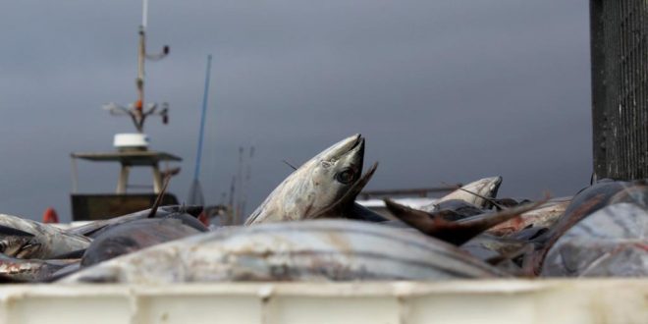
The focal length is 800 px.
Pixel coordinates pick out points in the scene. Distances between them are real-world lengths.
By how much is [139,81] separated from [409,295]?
1110 inches

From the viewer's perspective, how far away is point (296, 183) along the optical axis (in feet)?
13.9

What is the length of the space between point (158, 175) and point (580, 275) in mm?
23515

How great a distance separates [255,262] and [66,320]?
40cm

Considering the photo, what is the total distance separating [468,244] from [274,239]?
768 mm

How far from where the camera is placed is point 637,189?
2.46 meters

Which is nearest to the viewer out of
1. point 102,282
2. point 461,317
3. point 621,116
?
point 461,317

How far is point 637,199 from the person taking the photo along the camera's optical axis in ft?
7.77

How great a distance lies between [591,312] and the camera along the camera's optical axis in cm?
145

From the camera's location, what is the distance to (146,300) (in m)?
1.55

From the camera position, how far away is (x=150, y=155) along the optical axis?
23953mm

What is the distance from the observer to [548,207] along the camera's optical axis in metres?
3.63

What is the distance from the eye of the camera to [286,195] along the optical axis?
423cm

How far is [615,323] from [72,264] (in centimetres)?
200

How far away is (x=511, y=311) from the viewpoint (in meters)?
1.46

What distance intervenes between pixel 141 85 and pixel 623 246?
2778cm

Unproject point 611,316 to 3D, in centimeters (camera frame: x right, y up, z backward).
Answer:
(52, -28, -144)

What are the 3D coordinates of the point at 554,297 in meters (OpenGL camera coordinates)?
(0.42, -0.25, -1.46)

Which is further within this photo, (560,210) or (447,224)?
(560,210)

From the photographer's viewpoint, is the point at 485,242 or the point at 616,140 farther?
the point at 616,140

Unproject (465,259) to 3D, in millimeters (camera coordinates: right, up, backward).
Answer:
(306, -211, -1725)

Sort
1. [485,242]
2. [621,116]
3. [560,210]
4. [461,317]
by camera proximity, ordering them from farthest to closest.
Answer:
[621,116], [560,210], [485,242], [461,317]

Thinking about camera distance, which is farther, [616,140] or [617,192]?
[616,140]
